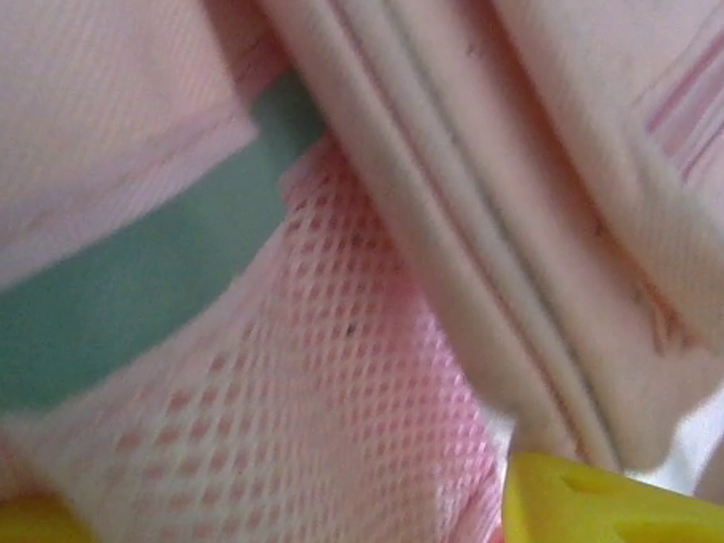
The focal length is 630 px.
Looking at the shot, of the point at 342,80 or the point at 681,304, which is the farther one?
the point at 681,304

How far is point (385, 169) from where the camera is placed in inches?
3.17

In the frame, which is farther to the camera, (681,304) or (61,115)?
(681,304)

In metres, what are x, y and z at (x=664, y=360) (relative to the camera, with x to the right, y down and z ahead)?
(0.049, 0.014, 0.104)

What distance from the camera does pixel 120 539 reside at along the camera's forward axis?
66 millimetres

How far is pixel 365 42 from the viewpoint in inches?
2.85

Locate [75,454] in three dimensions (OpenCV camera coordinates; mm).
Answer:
(-29, 19, 63)

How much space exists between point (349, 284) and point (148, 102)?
37 millimetres

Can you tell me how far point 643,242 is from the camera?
0.314 ft

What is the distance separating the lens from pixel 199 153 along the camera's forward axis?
2.63 inches

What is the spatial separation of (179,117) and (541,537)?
6.7 cm

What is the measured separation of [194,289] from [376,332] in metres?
0.033

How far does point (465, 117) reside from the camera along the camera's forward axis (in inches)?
3.14

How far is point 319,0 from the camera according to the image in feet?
0.231

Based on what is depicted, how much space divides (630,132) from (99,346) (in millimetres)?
76

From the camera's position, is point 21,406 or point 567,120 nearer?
point 21,406

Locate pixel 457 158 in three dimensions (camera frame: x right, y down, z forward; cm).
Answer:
(1.2, -1.4, 8.0)

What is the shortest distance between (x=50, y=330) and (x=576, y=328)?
69 millimetres

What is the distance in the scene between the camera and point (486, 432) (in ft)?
0.339

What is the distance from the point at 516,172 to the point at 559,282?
0.017 m

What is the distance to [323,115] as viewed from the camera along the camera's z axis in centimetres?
8.3
